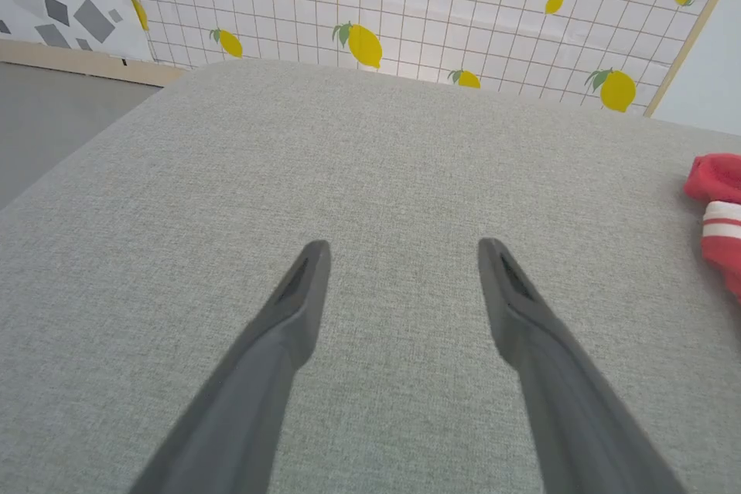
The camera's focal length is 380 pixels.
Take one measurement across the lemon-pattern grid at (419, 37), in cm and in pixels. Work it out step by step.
Physical size ≈ 122.8 cm
Edge pixels: (148, 37), (688, 37)
Apparent size = 688 - 148 = 540 px
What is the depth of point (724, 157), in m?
0.248
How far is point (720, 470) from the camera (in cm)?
15.2
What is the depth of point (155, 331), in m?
0.176
